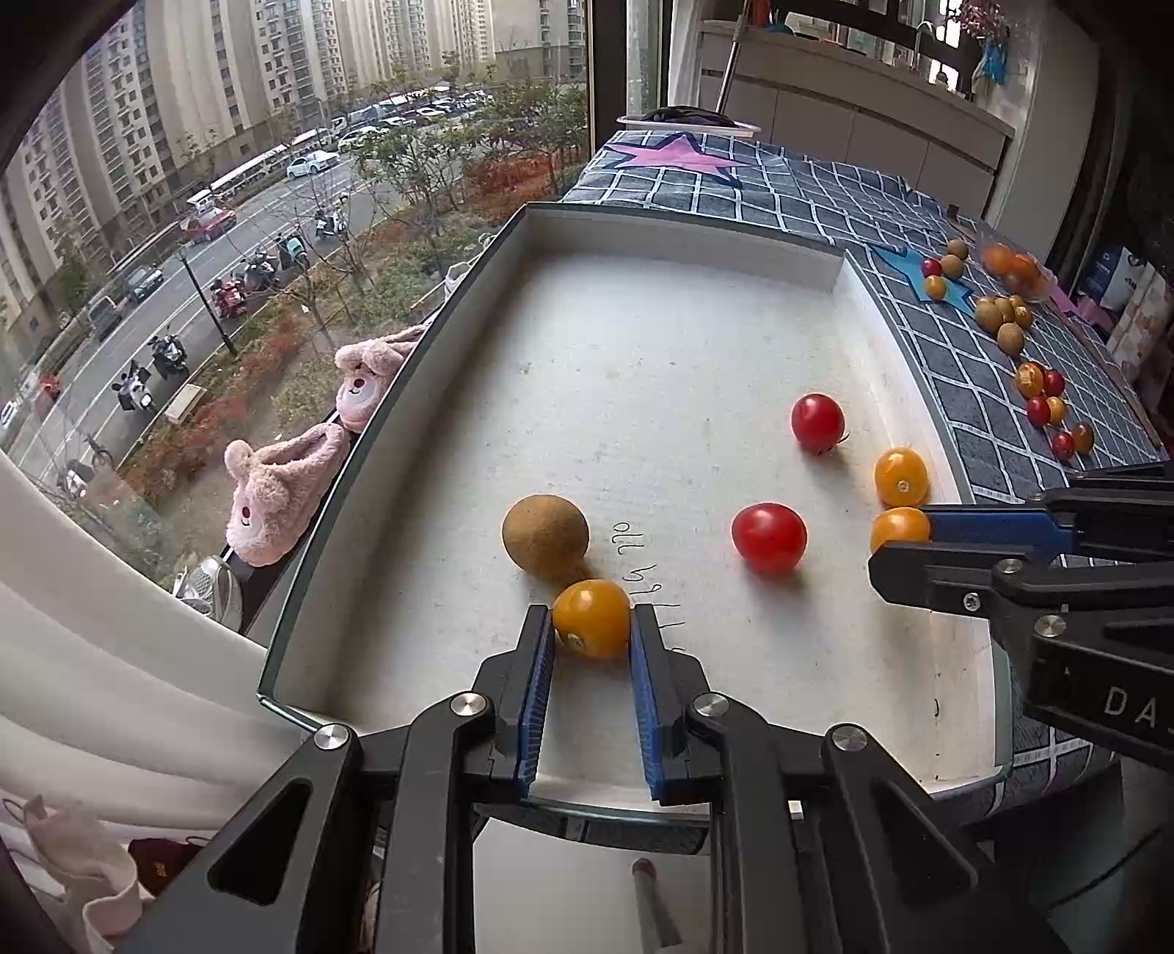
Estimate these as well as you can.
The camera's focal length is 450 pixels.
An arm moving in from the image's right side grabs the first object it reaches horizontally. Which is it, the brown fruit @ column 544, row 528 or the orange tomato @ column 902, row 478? The orange tomato.
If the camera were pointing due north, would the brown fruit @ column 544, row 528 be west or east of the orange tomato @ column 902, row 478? West.
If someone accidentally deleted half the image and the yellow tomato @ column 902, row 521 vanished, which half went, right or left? Right.
